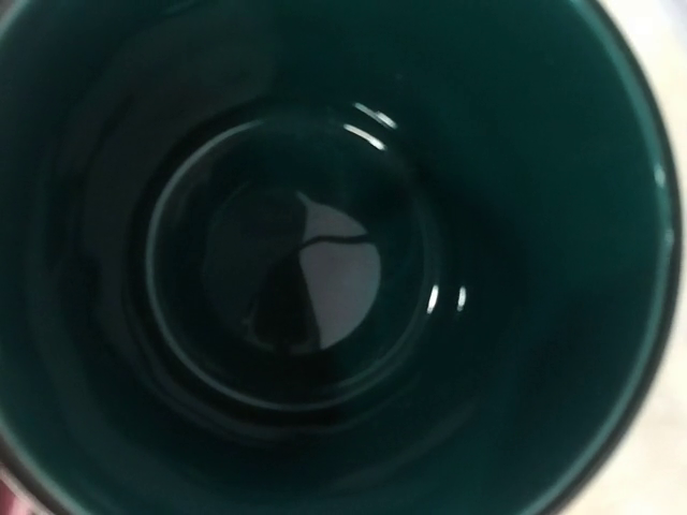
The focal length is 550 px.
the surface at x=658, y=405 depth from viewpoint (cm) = 19
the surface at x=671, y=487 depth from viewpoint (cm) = 18
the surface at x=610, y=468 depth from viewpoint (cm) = 18
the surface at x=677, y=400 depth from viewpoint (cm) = 19
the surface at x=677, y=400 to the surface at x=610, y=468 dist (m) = 0.04
